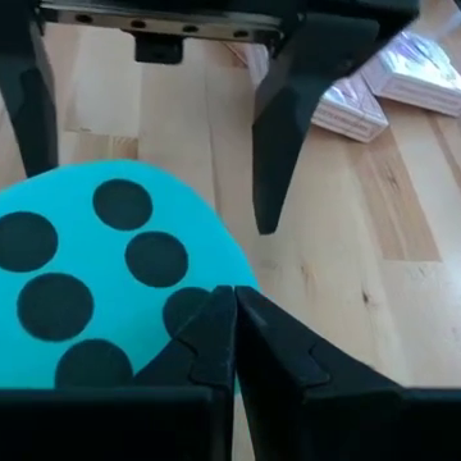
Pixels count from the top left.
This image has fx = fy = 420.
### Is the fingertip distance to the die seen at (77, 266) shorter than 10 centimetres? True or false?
True.

